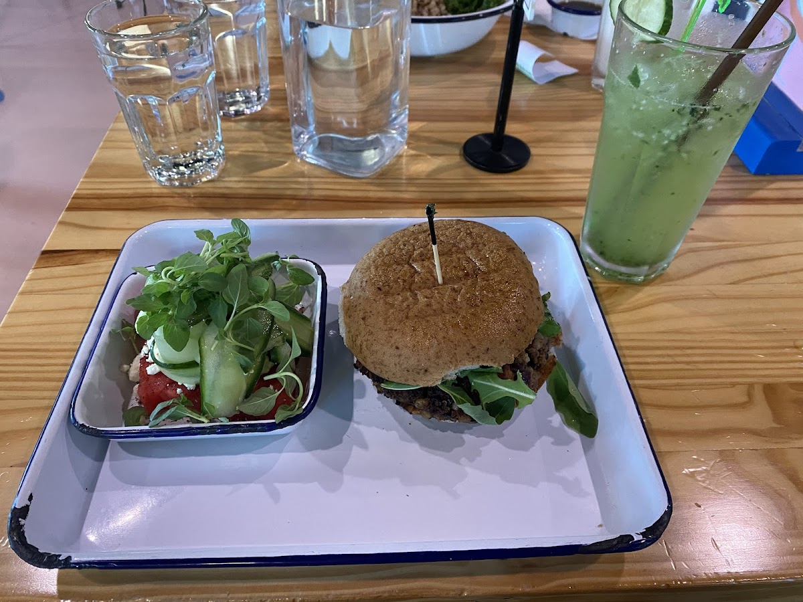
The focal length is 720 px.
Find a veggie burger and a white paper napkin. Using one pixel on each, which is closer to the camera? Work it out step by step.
Veggie burger: at (450, 322), depth ≈ 33.8 cm
White paper napkin: at (541, 67), depth ≈ 60.8 cm
Comparison: 33.8 < 60.8
Closer to the camera: veggie burger
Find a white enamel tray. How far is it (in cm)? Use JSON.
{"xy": [350, 453], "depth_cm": 34.9}
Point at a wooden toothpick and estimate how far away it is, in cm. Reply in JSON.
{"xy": [434, 240], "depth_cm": 35.8}
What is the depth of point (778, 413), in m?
0.360
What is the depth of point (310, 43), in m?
0.460
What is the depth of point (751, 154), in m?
0.506
